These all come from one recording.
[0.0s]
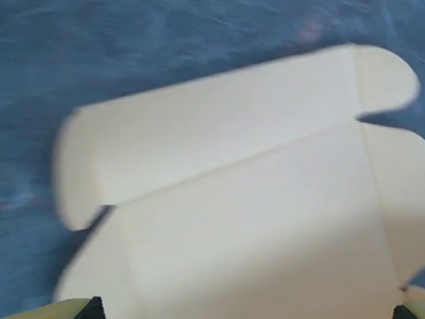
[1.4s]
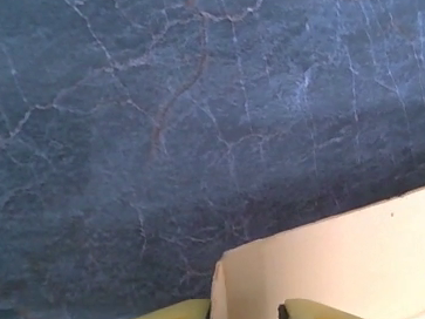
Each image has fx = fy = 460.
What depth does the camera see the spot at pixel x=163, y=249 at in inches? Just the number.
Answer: 4.5
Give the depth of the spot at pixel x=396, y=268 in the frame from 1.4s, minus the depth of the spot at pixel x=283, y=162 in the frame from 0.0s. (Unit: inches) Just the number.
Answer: -3.7
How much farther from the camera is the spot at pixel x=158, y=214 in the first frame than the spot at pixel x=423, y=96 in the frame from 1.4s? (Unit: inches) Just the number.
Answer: 2.0
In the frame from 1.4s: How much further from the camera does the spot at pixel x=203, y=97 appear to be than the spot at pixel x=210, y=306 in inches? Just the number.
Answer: 1.2
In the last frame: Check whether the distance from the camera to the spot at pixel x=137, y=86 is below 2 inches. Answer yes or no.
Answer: no
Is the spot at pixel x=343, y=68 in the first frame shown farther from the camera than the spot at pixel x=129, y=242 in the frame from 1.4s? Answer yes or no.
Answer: yes
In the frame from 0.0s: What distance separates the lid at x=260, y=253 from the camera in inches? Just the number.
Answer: 8.6
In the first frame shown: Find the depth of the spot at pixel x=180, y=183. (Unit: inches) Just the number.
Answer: 7.9
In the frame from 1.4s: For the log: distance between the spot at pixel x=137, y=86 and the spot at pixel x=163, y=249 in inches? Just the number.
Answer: 1.6
